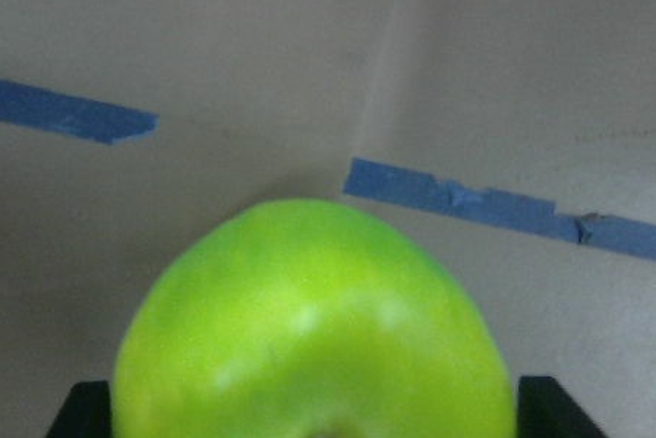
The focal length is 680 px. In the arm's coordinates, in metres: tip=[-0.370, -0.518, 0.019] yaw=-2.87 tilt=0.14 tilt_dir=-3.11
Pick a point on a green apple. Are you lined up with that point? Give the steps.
Green apple: pixel (303, 359)
Spot straight below the gripper: (309, 394)
Gap right in the picture ≈ -0.006 m
Gap up in the picture ≈ 0.022 m
Picture right, in the arm's axes = (cos(yaw), sin(yaw)) = (cos(-2.87), sin(-2.87)) = (-0.963, -0.268)
Picture up, in the arm's axes = (-sin(yaw), cos(yaw)) = (0.268, -0.963)
Move = gap right * picture right + gap up * picture up = -0.006 * (-0.963, -0.268) + 0.022 * (0.268, -0.963) = (0.012, -0.020) m
New position = tip + move = (-0.370, -0.518) + (0.012, -0.020) = (-0.358, -0.538) m
Length of the move = sqrt(0.012^2 + (-0.020)^2) = 0.023 m
Lined up (within 0.02 m)? 0.023 >= 0.02, so no
